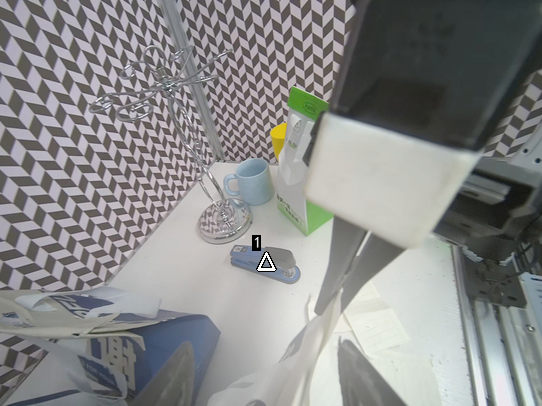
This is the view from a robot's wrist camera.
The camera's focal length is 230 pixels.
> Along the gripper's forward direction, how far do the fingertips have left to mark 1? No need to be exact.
30 cm along the approach axis.
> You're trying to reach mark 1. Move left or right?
Should be right.
